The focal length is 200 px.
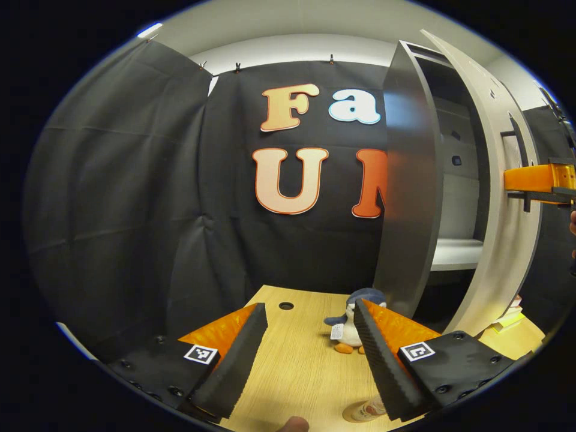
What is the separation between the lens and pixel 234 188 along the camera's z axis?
0.85 metres

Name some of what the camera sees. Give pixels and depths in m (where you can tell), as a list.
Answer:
- cabinet door [503, 228]
- pale shelf [455, 255]: 0.291 m
- wooden tabletop [296, 372]
- penguin toy [348, 326]: 0.387 m
- coaster [350, 412]

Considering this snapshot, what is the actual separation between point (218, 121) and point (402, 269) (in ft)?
3.17

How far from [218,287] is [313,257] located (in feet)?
1.62

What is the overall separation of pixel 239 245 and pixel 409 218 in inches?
29.43

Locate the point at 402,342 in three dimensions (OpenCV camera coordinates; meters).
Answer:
(0.061, 0.080, 0.069)

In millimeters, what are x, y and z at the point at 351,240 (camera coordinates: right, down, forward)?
(250, 109, 718)

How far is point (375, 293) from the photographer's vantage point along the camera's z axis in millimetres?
367

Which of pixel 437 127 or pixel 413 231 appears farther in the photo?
pixel 413 231

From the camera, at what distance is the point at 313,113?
2.394 ft

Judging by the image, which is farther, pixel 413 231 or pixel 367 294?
pixel 367 294

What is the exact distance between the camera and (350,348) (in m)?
0.38

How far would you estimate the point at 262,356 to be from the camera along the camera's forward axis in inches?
14.68

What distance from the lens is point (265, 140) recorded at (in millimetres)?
784

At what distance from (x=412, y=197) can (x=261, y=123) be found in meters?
0.73

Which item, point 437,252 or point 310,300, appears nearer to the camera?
point 437,252

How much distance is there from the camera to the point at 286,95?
2.437 ft

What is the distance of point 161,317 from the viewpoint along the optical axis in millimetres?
537
